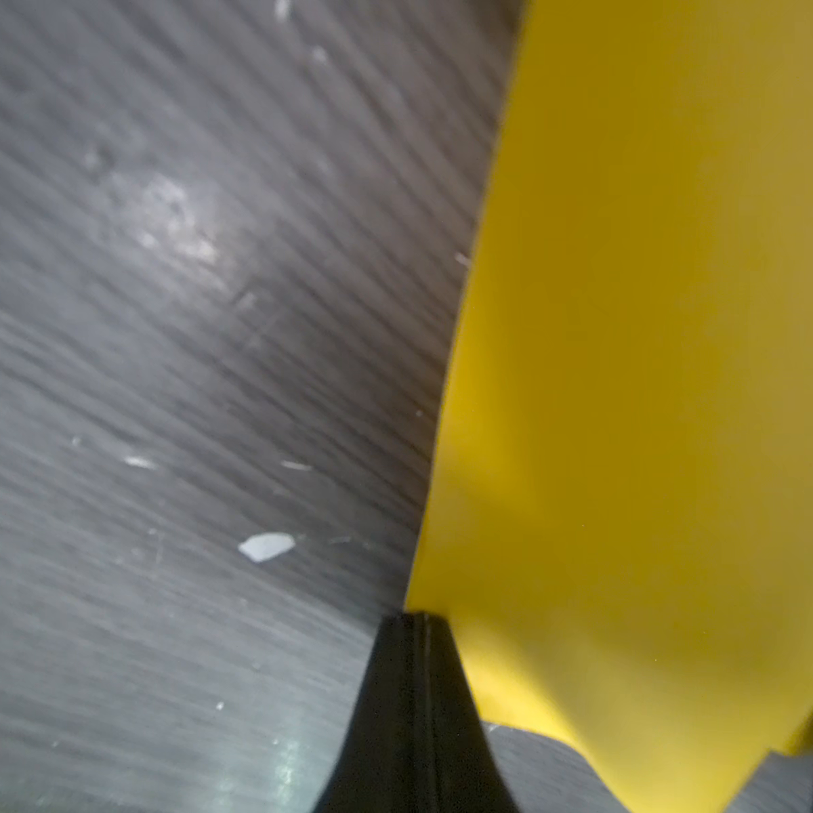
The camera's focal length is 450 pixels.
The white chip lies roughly 3.8 centimetres from the fingertips.
